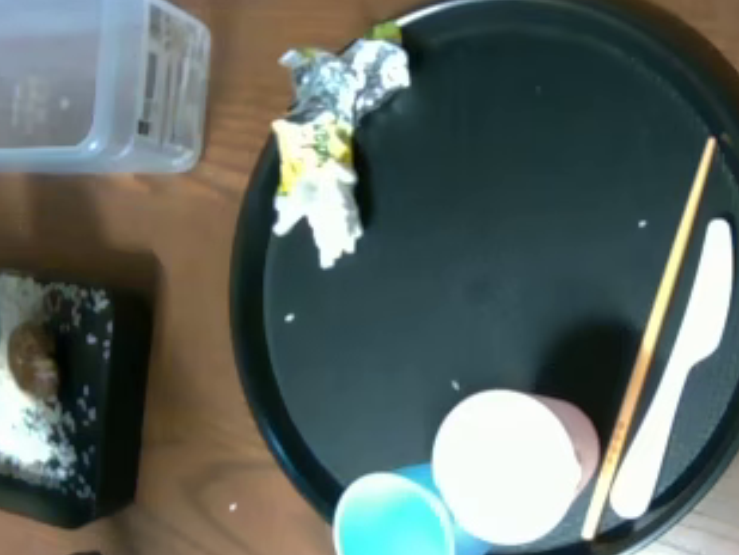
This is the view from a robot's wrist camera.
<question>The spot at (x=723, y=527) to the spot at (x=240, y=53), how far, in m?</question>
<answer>roughly 0.461 meters</answer>
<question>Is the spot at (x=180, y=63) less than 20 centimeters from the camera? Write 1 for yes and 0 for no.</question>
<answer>0</answer>
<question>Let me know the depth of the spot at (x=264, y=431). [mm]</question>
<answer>The camera is 544 millimeters from the spot at (x=264, y=431).</answer>
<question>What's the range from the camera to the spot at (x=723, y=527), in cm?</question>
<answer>It's roughly 39.9 centimeters from the lens.</answer>
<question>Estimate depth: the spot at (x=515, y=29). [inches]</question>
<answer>Close to 19.0 inches.</answer>
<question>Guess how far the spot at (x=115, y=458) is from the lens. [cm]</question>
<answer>Maybe 60.4 centimeters.</answer>
